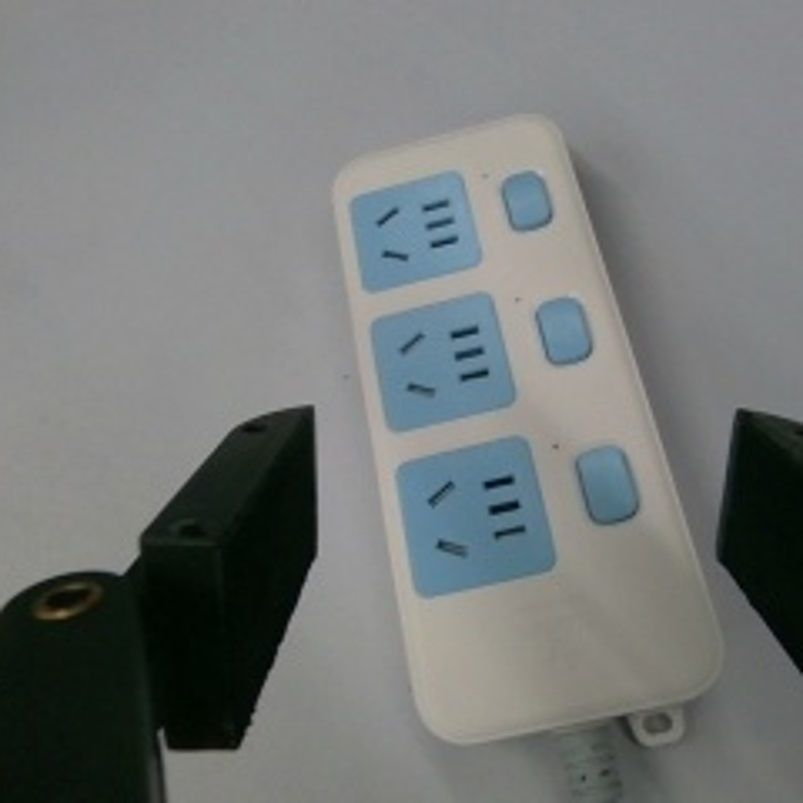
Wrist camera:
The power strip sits seventeen centimetres from the camera.
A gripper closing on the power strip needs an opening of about seven centimetres.
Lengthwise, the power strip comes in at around sixteen centimetres.
